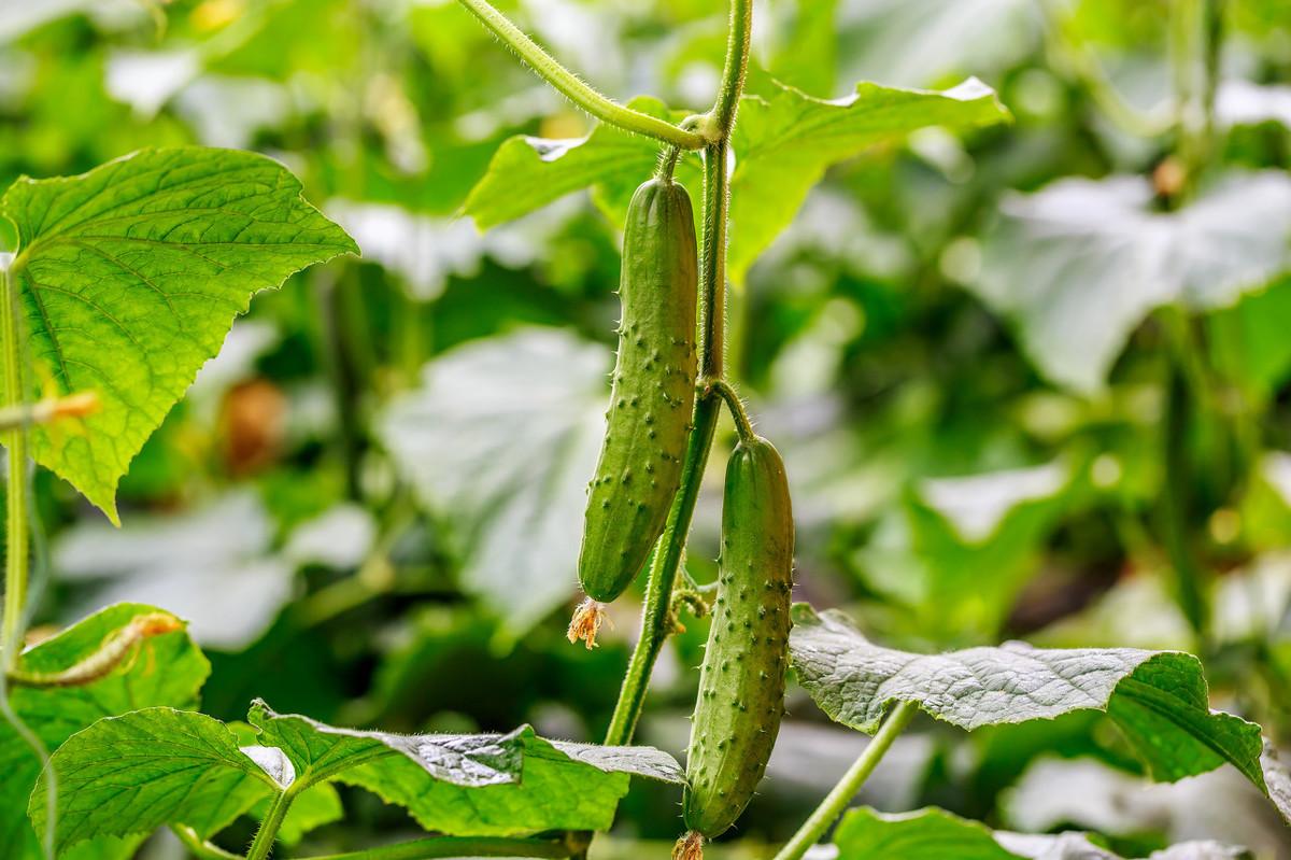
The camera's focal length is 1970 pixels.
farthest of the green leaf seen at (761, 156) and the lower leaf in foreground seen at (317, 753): the green leaf
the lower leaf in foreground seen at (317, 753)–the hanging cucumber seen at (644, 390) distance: 123 millimeters
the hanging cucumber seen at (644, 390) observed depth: 500 millimeters
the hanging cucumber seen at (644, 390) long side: 108 millimeters
